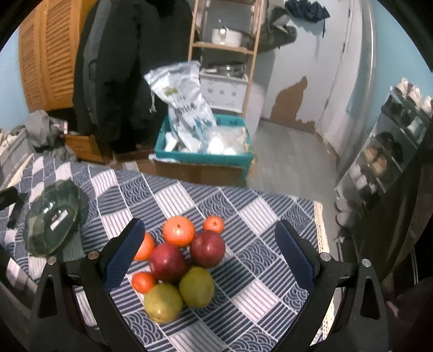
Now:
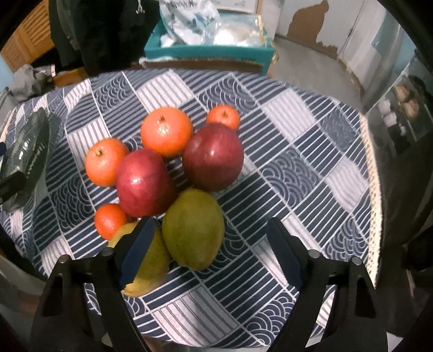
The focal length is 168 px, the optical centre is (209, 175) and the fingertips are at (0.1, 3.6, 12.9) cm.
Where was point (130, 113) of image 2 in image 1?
[150, 211]
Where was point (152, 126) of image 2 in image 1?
[171, 229]
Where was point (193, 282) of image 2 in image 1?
[195, 319]
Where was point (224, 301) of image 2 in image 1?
[215, 331]
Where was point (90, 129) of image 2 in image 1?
[119, 216]
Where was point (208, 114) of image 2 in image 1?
[204, 221]
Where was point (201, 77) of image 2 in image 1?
[200, 191]
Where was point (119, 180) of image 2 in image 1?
[155, 260]
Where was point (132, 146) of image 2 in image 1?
[153, 235]
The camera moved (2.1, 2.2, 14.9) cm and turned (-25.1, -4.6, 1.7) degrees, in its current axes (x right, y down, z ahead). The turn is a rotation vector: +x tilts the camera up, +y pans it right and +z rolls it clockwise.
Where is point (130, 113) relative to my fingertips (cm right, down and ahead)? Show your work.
Same point in image 1: (150, 211)
Lens distortion: too large to triangulate
Estimated depth: about 24.1 cm
Right of the camera: about -13.1 cm
Down from the camera: about -10.3 cm
Offset = (right, down, depth) - fingertips = (-13.1, -10.3, 24.1) - (0.1, 3.6, 12.9) = (-13.2, -13.9, 11.2) cm
Between the fingers? no
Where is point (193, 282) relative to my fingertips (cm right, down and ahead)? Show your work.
Same point in image 1: (195, 319)
Lens distortion: too large to triangulate
Estimated depth: about 16.5 cm
Right of the camera: about -1.9 cm
Down from the camera: about 12.5 cm
Offset = (right, down, depth) - fingertips = (-1.9, 12.5, 16.5) - (0.1, 3.6, 12.9) = (-2.0, 8.9, 3.6) cm
Between the fingers? no
